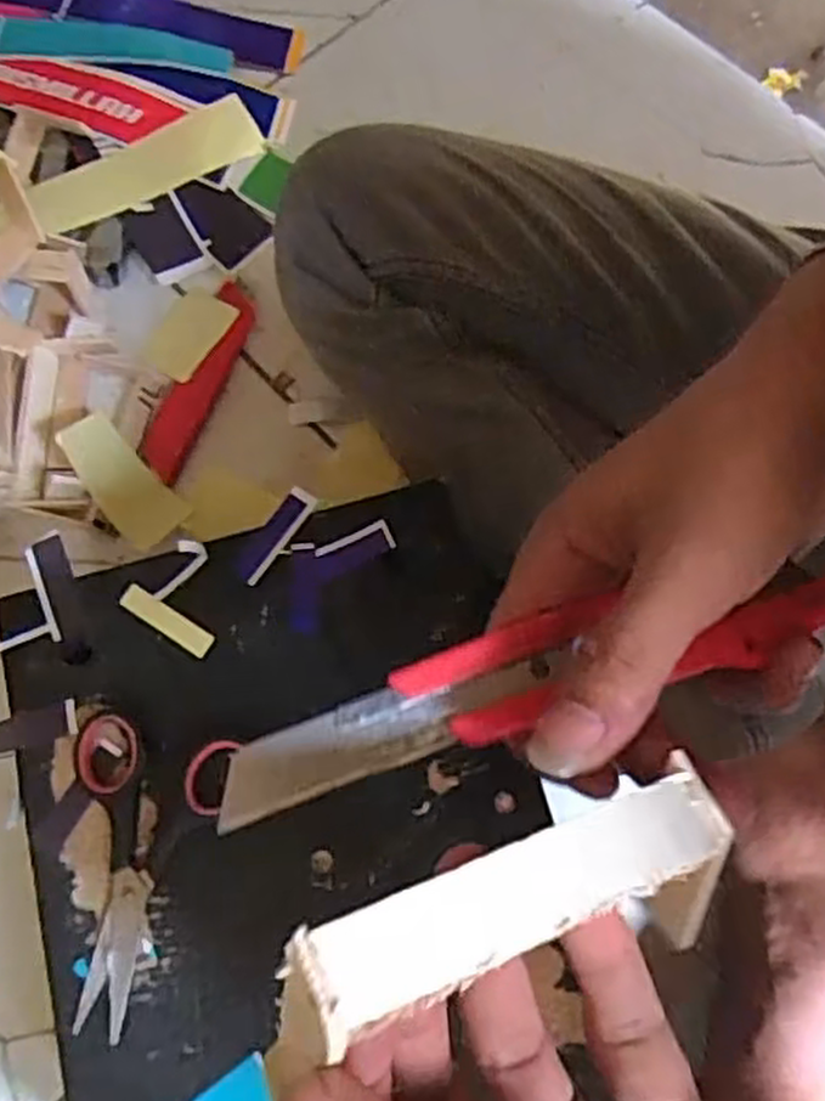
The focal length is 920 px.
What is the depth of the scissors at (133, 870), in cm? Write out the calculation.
Edges: (222, 740), (111, 1046)
True size parallel to the image plane ≈ 12.6 cm
Apparent size = √((222 − 111)² + (1046 − 740)²) = 326 px
Depth = focal length × true size / apparent size = 920 × 12.6 / 326 = 35.6 cm
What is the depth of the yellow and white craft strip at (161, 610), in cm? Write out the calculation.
Edges: (129, 584), (214, 643)
True size parallel to the image plane ≈ 4.3 cm
Apparent size = √((214 − 129)² + (643 − 584)²) = 103 px
Depth = focal length × true size / apparent size = 920 × 4.3 / 103 = 38.4 cm
